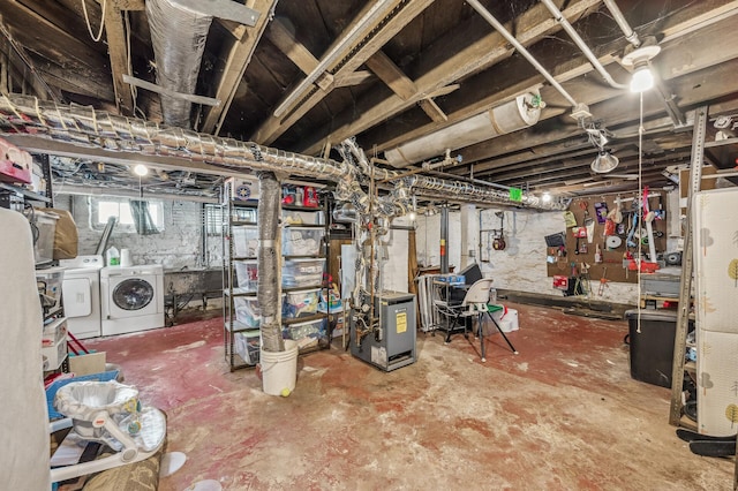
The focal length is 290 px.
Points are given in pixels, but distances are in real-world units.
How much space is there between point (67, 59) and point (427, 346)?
4.21m

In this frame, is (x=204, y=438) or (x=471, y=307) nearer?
(x=204, y=438)

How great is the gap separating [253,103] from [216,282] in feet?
13.3

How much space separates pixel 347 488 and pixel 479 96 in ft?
8.73

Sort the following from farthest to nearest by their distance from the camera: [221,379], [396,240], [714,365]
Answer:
[396,240], [221,379], [714,365]

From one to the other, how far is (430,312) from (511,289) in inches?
139

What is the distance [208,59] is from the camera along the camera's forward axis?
6.03 feet

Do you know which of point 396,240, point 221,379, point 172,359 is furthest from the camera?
point 396,240

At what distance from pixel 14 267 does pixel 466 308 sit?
421 centimetres

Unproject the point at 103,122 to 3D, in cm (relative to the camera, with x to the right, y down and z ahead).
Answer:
(-163, -75, 176)

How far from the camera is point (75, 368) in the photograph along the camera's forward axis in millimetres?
2637

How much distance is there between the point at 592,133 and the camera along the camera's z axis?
2.43 metres

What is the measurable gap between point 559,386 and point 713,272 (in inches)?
60.2

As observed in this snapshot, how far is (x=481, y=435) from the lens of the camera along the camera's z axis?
210 cm

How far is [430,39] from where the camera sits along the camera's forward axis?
5.69 feet

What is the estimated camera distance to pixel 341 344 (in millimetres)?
3984

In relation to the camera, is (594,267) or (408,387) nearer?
(408,387)

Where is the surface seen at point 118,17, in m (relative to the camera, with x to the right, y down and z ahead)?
(-1.06, -0.97, 1.22)

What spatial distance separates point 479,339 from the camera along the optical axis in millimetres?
4180

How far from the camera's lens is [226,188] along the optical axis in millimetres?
3311

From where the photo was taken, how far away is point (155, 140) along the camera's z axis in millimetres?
1963

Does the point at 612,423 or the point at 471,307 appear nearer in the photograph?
the point at 612,423

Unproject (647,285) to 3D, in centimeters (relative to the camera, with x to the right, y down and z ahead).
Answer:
(306, 44, 317)
